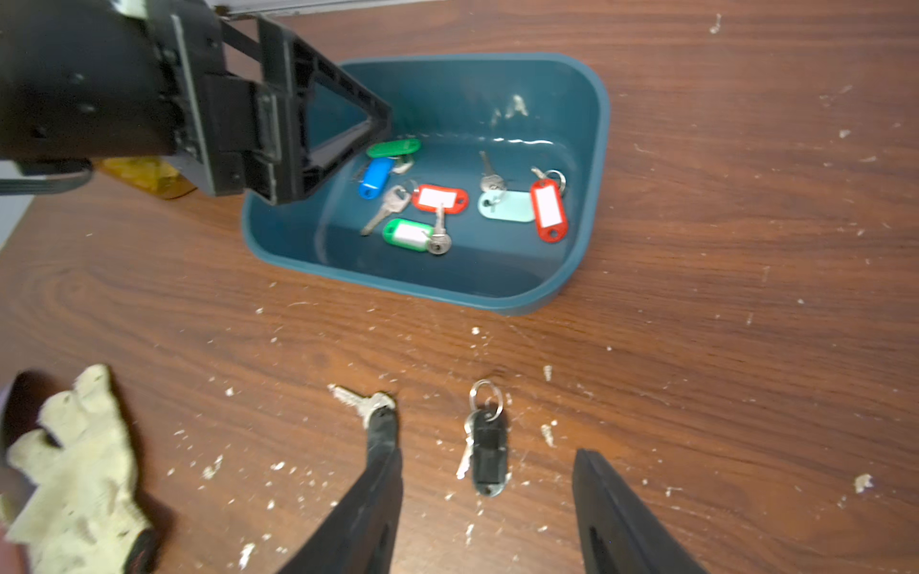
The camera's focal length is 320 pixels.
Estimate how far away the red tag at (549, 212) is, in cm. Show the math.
Actual size ≈ 4.8 cm
Endpoints: (543, 179), (555, 242)
Size in pixels = √((555 − 543)² + (242 − 179)²) = 64 px
Distance from the camera = focal length × actual size ÷ size in pixels = 320 × 4.8 ÷ 64 = 24.0 cm
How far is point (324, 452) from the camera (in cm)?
24.2
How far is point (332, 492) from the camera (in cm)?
23.1
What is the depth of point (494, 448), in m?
0.212
